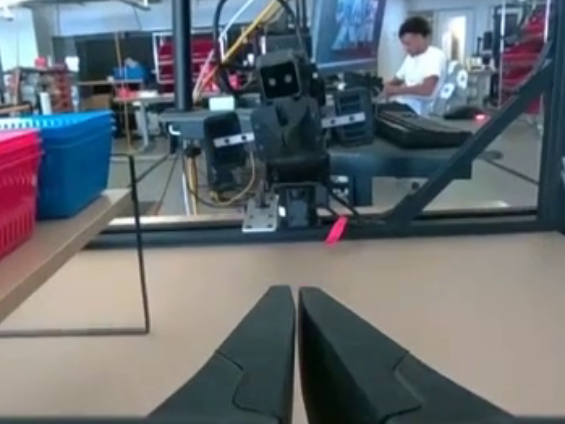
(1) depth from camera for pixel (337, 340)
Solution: 8.0 cm
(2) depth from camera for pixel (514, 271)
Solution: 51.9 cm
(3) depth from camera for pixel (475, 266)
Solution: 53.1 cm
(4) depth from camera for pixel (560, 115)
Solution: 63.7 cm
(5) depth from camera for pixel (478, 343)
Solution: 40.3 cm
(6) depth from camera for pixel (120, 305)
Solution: 48.2 cm
